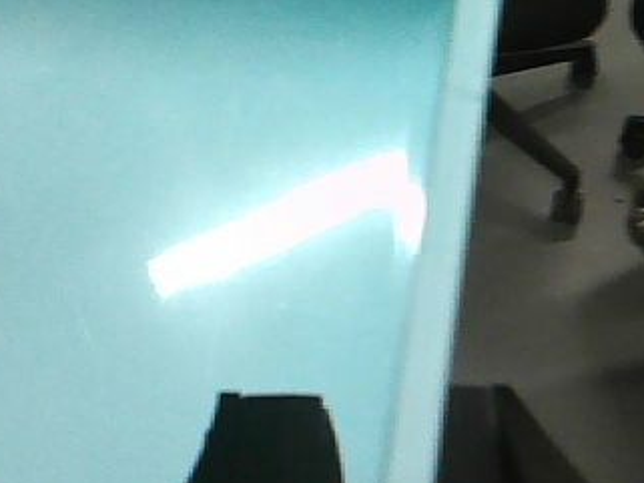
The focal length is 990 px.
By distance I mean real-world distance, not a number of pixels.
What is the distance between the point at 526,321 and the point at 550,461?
1600 millimetres

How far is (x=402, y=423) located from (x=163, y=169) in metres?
0.114

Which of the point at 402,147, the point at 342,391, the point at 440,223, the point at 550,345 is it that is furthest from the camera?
the point at 550,345

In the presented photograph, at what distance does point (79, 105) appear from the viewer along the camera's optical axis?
0.213m

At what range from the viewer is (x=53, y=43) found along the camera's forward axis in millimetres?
221

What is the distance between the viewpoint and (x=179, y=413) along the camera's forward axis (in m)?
0.199

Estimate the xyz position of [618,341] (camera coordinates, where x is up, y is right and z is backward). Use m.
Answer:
(-0.162, 0.479, -1.600)

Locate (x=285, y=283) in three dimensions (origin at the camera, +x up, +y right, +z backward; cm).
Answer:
(-0.9, -0.7, -20.4)

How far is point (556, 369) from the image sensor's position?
5.158 feet

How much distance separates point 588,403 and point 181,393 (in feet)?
4.616

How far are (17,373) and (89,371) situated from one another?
1.4cm

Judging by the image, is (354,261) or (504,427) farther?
(354,261)

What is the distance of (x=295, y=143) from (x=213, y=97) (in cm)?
2.1

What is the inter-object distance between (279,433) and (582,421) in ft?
4.804

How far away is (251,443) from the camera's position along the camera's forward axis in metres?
0.098

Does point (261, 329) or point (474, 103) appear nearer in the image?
point (474, 103)

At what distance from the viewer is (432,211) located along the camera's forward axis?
12.9 cm

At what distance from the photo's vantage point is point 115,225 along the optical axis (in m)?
0.203

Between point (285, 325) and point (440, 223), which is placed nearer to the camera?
point (440, 223)

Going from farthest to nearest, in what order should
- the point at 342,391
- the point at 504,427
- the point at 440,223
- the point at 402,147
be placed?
the point at 402,147 > the point at 342,391 > the point at 440,223 > the point at 504,427

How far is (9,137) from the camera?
210 millimetres

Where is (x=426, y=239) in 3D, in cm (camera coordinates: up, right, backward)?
(0.0, 1.3, -12.8)

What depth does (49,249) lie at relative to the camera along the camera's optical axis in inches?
7.97
